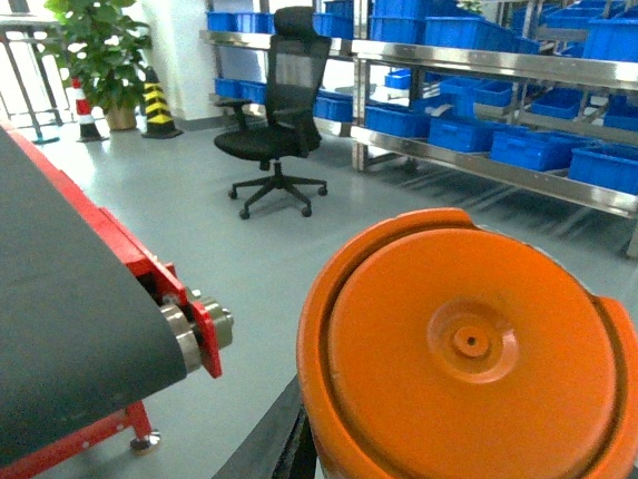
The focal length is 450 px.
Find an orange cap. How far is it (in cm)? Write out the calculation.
Location: (475, 389)
Opposite edges: (307, 301), (630, 469)
Size in the image = √((630 - 307)² + (469 - 301)²) = 364 px
True size ≈ 5.1 cm
Distance = focal length × true size / size in the image = 450 × 5.1 / 364 = 6.3 cm
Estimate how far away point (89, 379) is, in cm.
43.0
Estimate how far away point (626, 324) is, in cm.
6.8
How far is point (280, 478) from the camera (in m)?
0.065
